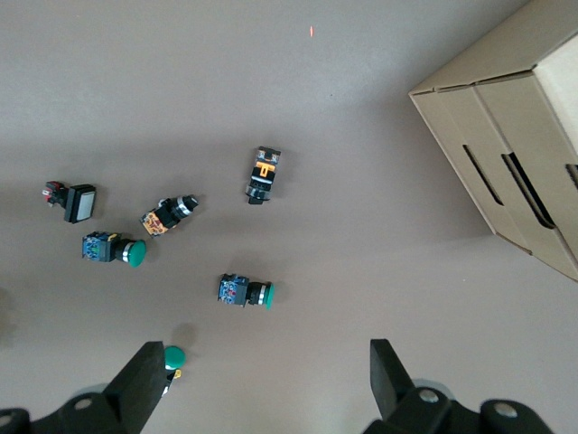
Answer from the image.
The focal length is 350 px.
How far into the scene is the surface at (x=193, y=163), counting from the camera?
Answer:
48.0 centimetres
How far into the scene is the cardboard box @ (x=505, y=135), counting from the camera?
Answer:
29.7 centimetres
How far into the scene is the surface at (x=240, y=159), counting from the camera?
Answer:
47.9 centimetres
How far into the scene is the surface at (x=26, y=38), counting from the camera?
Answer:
43.8 centimetres
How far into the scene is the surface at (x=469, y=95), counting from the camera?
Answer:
30.7 centimetres
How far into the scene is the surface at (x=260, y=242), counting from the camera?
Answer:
51.3 centimetres
